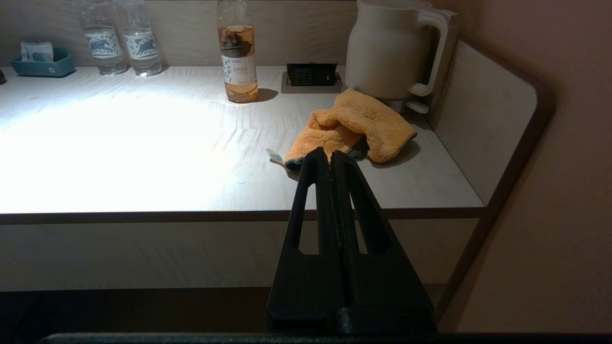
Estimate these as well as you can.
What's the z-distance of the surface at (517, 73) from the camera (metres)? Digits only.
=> 0.323
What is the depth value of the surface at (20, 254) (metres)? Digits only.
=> 0.406
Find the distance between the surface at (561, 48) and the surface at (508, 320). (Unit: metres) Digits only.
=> 0.316
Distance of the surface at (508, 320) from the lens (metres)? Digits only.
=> 0.379
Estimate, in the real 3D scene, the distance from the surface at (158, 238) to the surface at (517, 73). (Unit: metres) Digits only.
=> 0.459
